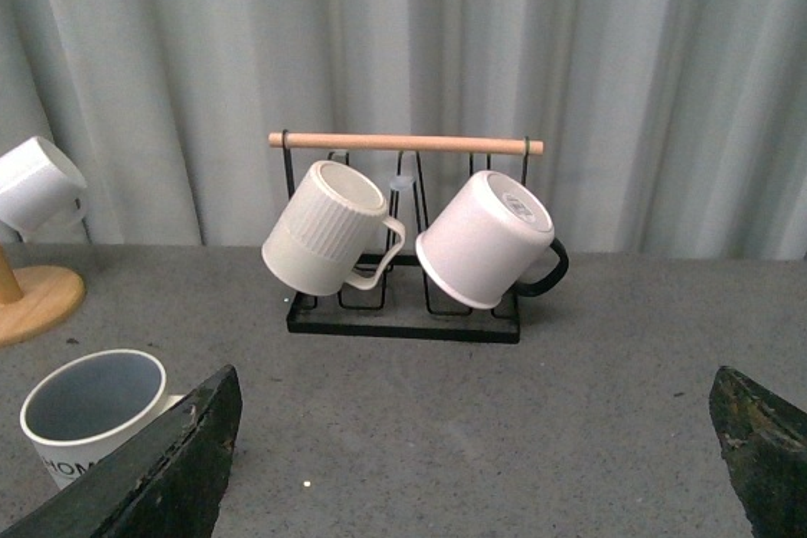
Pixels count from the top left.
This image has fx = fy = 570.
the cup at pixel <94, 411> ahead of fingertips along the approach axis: 7.8 inches
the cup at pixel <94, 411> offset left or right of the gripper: 8.9 inches left
